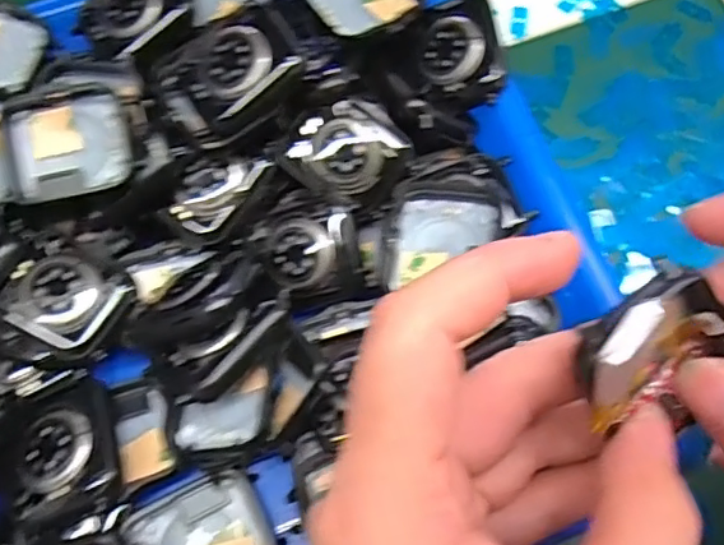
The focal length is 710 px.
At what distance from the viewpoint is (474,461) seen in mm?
157

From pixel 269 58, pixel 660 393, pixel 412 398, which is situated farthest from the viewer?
pixel 269 58

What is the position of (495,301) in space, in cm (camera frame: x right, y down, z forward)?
(2.7, 0.6, 14.4)

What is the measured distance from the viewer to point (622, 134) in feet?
0.936

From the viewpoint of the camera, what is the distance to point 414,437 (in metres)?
0.132

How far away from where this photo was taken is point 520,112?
0.848ft

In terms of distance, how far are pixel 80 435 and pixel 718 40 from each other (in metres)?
0.292

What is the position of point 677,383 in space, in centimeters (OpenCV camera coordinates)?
(7.6, 2.7, 17.0)

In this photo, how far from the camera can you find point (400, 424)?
133mm

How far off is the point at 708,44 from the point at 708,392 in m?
0.191

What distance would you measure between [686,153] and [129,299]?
220 millimetres

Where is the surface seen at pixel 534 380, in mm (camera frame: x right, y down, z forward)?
(39, 24, 160)

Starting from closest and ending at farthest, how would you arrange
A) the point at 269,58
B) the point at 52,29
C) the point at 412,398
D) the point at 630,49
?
the point at 412,398 → the point at 269,58 → the point at 52,29 → the point at 630,49

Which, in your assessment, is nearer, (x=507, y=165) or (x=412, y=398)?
(x=412, y=398)

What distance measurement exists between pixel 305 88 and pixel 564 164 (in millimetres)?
108

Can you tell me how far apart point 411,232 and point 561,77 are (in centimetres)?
10.7

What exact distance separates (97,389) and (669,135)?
0.236 meters

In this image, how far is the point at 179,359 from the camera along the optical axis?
0.228 meters

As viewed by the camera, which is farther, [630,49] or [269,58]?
[630,49]

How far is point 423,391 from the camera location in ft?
0.441

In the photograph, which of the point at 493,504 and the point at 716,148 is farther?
the point at 716,148

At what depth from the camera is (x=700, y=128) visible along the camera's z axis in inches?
11.19

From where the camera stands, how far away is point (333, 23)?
0.846 ft
